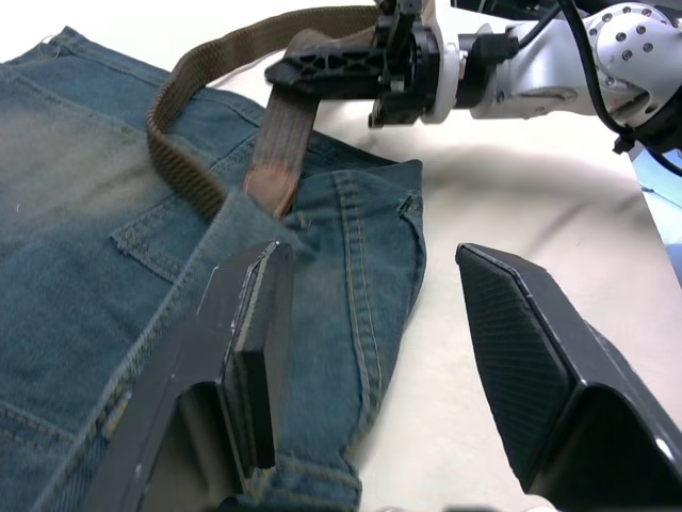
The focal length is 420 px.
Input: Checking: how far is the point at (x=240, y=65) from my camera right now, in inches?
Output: That's 14.9in.
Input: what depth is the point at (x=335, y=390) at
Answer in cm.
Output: Close to 18.3cm.
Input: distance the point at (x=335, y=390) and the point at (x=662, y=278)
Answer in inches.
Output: My estimate is 9.1in.
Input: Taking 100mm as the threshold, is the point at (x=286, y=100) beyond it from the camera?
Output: Yes.
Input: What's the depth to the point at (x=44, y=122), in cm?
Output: Looks like 30.7cm.
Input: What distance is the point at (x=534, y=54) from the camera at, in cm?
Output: 25.5cm, roughly.
